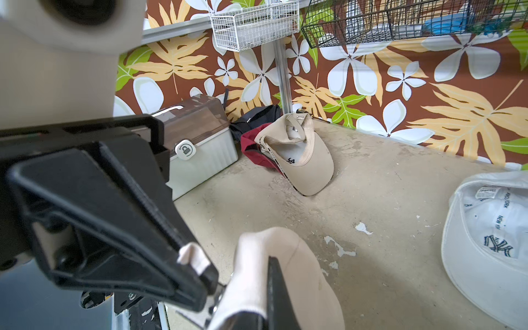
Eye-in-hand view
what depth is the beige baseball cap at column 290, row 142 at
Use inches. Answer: 19.9 in or so.
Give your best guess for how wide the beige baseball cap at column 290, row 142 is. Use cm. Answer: Somewhere near 22.0 cm.
